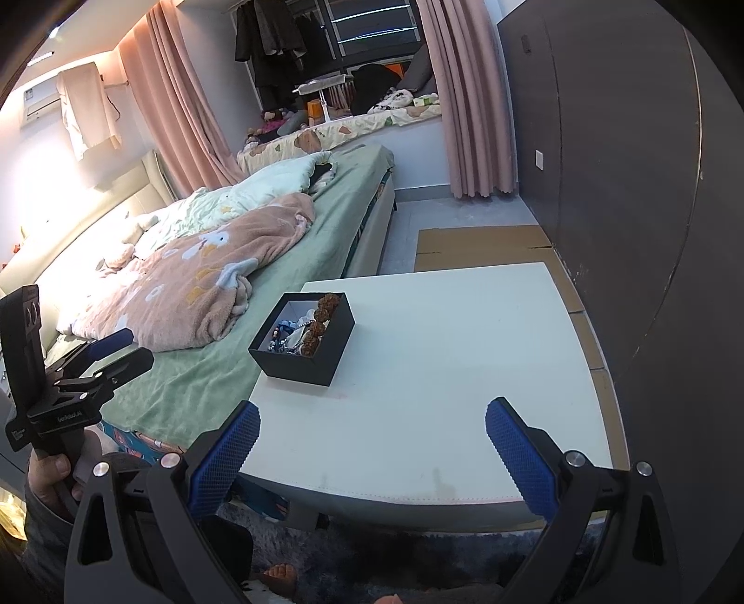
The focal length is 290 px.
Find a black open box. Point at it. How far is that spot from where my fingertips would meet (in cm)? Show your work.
Where the fingertips would meet: pixel (374, 397), depth ≈ 12.9 cm
Black open box: pixel (325, 352), depth ≈ 35.0 cm
Ahead = object depth - fingertip depth = 35.0 - 12.9 = 22.1 cm
Right of the fingertips ≈ -5.9 cm
Down from the fingertips ≈ 0.6 cm
Distance = sqrt(ahead^2 + right^2 + down^2) = sqrt(22.1^2 + (-5.9)^2 + 0.6^2) = 22.9 cm
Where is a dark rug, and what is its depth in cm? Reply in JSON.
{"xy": [372, 558], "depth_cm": 49.8}
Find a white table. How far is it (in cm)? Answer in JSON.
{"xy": [442, 371], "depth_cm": 33.8}
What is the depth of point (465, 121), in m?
1.278
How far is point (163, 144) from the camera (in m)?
1.590
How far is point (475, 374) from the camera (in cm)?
32.2
